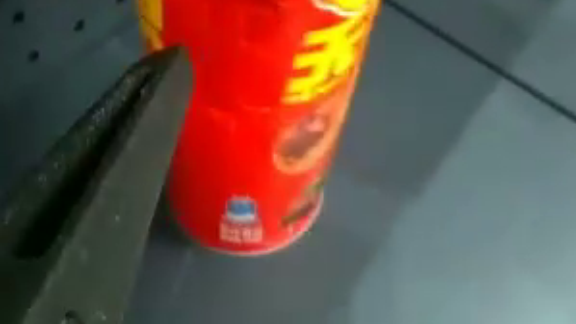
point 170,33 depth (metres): 0.172
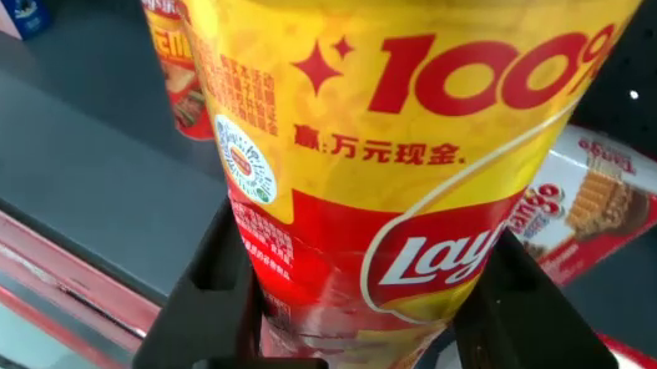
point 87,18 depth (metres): 0.563
